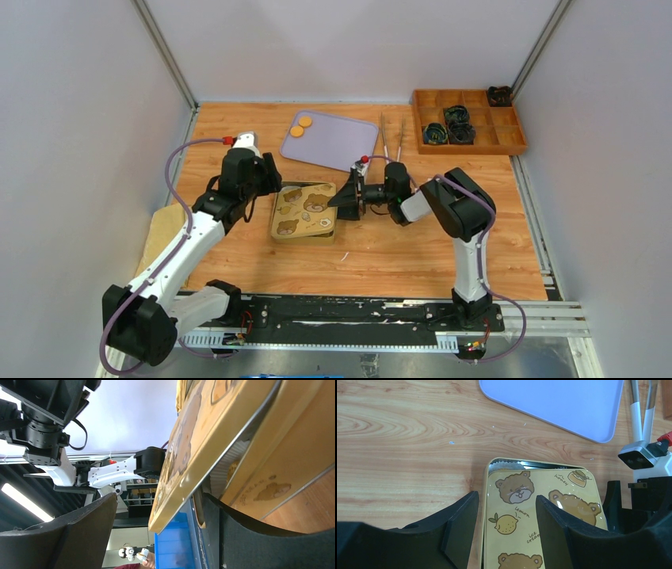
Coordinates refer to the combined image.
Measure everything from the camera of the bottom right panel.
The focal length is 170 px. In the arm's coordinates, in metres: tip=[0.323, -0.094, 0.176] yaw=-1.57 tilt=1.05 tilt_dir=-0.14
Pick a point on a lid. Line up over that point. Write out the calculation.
Lid: pixel (522, 523)
Going straight down, the gripper lands at: (489, 499)
Gap right in the image ≈ 0.047 m
Gap up in the image ≈ -0.034 m
Image right, in the arm's axes = (cos(yaw), sin(yaw)) = (cos(-1.57), sin(-1.57)) = (0.001, -1.000)
Image up, in the arm's axes = (-sin(yaw), cos(yaw)) = (1.000, 0.001)
Move = gap right × image right + gap up × image up = 0.047 × (0.001, -1.000) + (-0.034) × (1.000, 0.001) = (-0.034, -0.047) m
Target = tip + move = (0.323, -0.094) + (-0.034, -0.047) = (0.289, -0.141) m
Distance to move = √((-0.034)² + (-0.047)²) = 0.058 m
Lined up to begin with (within 0.02 m)? 0.058 ≥ 0.02, so no
